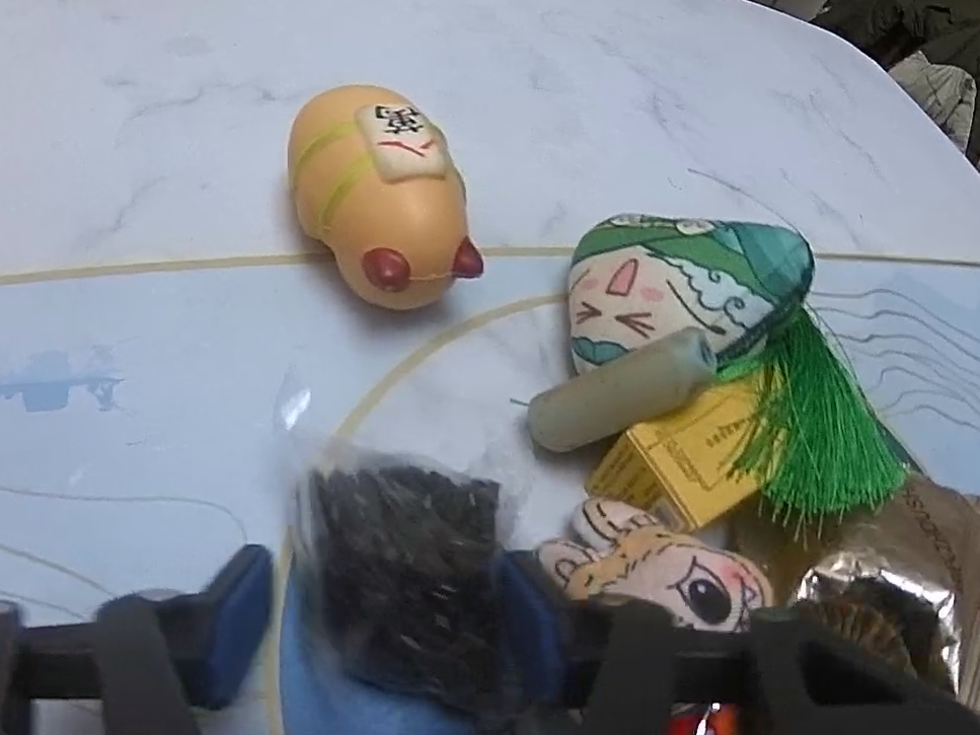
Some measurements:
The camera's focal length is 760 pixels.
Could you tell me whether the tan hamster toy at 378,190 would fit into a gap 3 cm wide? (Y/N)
N.
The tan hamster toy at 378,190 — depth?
Approximately 19.1 cm.
